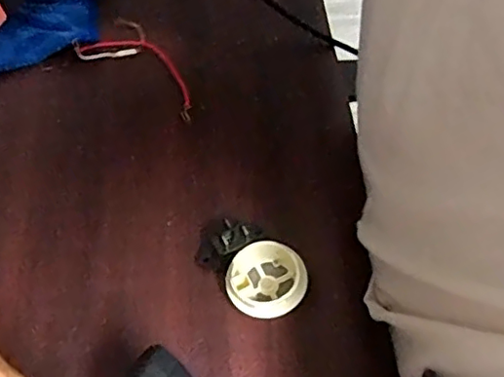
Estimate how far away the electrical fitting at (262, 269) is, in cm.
36.5
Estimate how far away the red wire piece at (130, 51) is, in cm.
46.6
